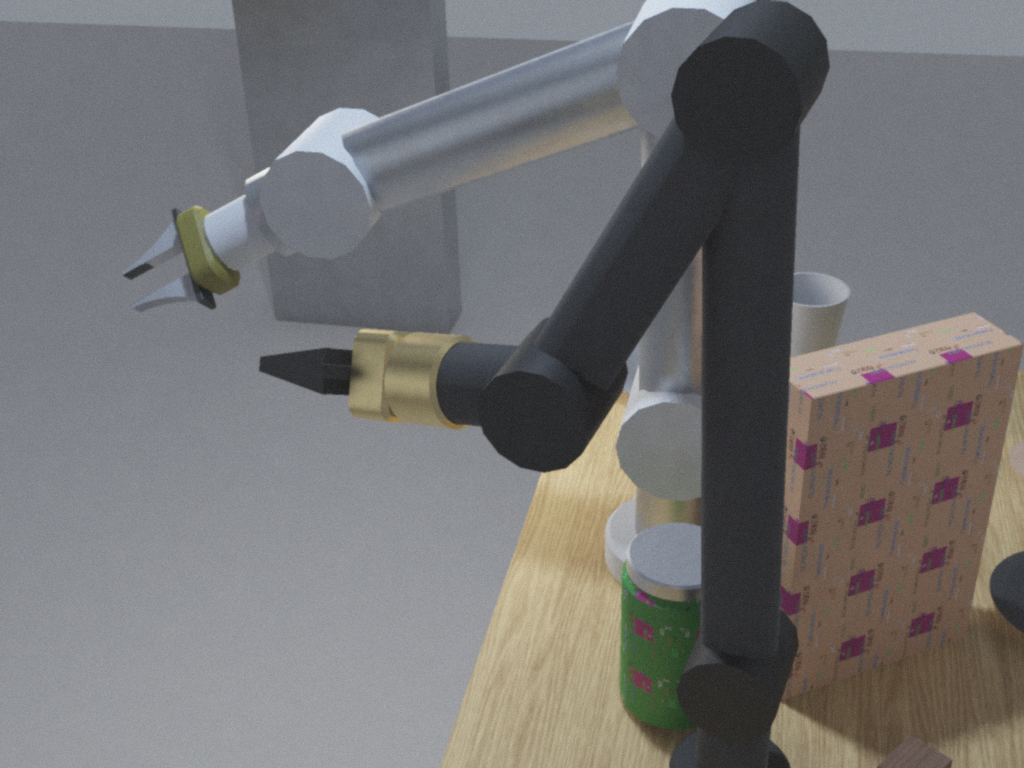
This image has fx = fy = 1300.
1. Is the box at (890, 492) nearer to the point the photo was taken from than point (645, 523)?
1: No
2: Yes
2: Yes
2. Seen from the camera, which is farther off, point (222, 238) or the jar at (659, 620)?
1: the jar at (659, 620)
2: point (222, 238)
2: point (222, 238)
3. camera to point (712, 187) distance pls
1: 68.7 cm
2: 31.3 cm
1: 68.7 cm
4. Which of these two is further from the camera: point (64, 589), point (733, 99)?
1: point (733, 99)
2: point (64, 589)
2: point (64, 589)
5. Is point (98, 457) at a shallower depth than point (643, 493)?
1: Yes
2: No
2: No
